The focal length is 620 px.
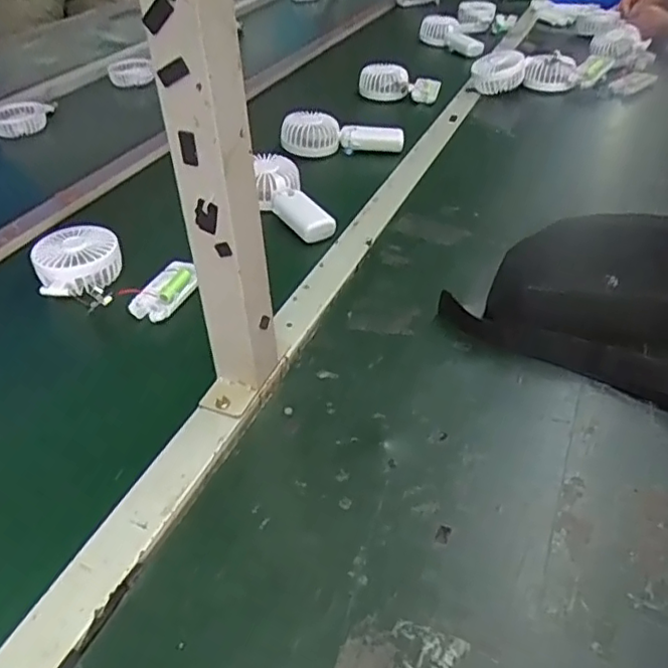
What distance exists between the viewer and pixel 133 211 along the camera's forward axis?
858 mm

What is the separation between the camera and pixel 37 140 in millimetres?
1066

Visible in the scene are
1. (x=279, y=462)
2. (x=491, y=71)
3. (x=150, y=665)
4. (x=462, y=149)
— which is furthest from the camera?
(x=491, y=71)

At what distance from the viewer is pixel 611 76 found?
42.15 inches

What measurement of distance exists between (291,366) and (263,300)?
8.8cm

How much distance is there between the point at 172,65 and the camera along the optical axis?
37.3cm

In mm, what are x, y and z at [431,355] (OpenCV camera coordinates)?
(88, 20, 564)

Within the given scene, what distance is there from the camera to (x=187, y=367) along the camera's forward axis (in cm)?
63.3

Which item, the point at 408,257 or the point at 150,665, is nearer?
the point at 150,665

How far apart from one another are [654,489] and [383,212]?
0.452 metres

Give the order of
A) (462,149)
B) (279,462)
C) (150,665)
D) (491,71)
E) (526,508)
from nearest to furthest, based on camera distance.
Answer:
(150,665)
(526,508)
(279,462)
(462,149)
(491,71)

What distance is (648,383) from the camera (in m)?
0.500

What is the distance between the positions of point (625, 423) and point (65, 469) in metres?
0.530

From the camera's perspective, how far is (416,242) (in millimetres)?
705

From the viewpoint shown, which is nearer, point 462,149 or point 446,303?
point 446,303

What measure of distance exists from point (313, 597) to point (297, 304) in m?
0.302

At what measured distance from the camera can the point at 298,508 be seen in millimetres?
446

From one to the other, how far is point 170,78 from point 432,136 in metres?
0.655

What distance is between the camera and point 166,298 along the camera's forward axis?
64.0 centimetres

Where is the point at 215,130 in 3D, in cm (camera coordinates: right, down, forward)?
(-7.4, -12.7, 38.7)

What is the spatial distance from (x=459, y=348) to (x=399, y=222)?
0.751 feet

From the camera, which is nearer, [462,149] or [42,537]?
[42,537]

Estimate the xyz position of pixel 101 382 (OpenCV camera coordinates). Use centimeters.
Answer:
(-24.0, 5.0, 64.1)
